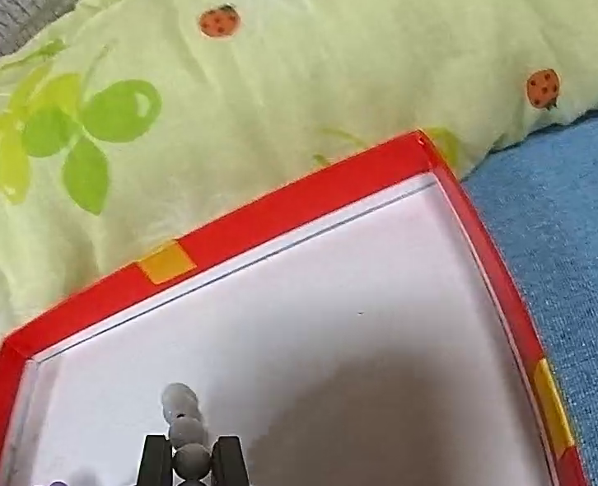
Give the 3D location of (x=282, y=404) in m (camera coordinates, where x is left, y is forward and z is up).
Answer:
(0.005, 0.181, -0.060)

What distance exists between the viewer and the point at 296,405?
7.02 inches

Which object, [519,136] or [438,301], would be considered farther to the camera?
[519,136]

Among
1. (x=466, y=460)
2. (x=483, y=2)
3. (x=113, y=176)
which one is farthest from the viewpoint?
(x=113, y=176)

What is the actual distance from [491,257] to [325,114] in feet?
0.32

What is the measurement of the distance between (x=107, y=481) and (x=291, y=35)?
0.686ft

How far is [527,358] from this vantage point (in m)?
0.13

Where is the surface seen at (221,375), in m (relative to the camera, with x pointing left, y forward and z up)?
(0.032, 0.205, -0.055)

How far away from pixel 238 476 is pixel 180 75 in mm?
181

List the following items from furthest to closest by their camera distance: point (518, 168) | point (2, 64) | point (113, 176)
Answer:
point (2, 64) → point (113, 176) → point (518, 168)

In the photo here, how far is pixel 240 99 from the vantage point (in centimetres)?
21.6

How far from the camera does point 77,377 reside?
249 mm

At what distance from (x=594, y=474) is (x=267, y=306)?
5.82 inches

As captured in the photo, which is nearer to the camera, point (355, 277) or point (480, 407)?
point (480, 407)

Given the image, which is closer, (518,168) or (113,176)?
(518,168)

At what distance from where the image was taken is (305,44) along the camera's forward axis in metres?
0.20

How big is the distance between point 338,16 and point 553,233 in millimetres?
121

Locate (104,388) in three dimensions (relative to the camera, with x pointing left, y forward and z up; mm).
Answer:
(97, 233, -73)

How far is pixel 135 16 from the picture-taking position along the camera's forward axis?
243 mm

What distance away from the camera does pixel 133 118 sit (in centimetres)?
22.8

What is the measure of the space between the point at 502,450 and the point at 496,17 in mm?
159

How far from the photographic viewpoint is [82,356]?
0.849 feet

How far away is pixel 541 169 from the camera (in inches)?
8.30
